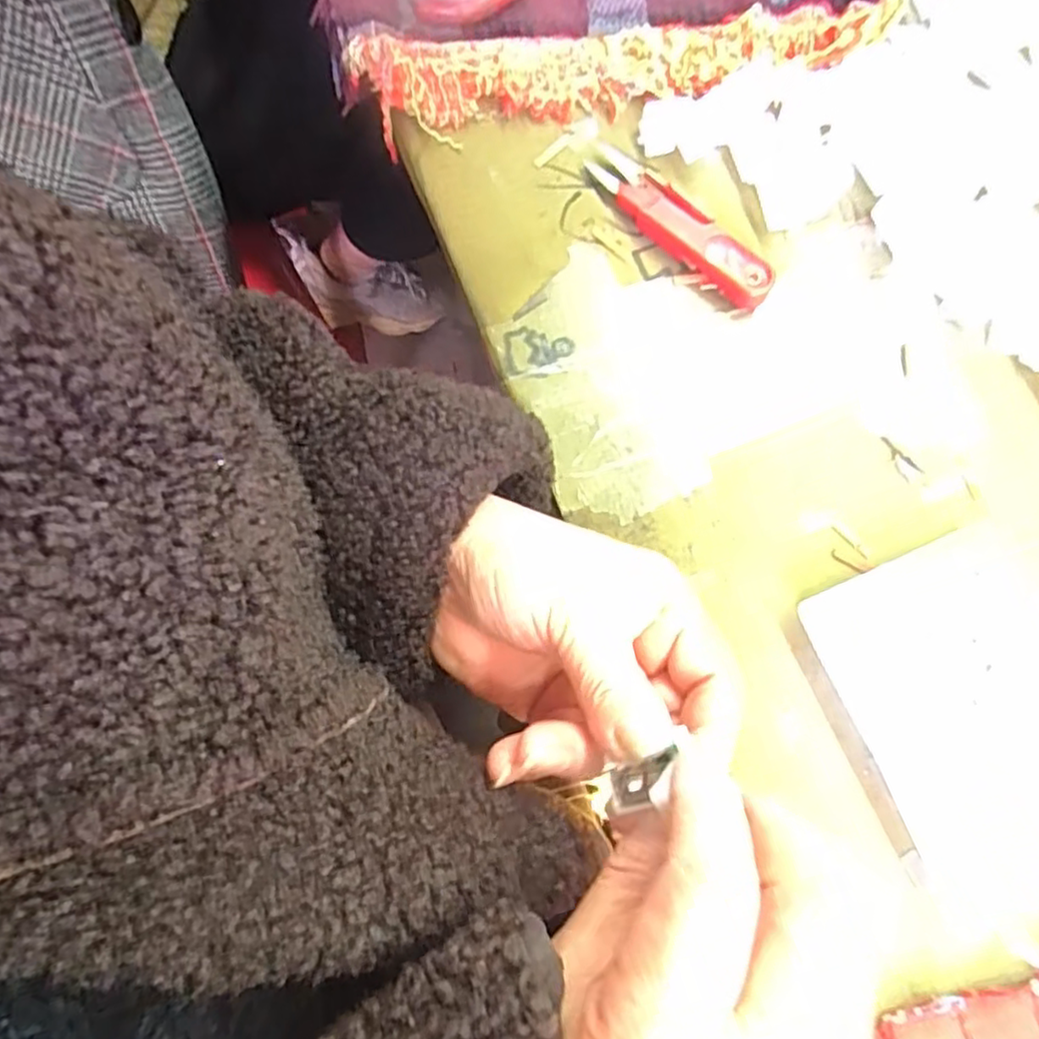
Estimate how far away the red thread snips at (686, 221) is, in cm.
31.2
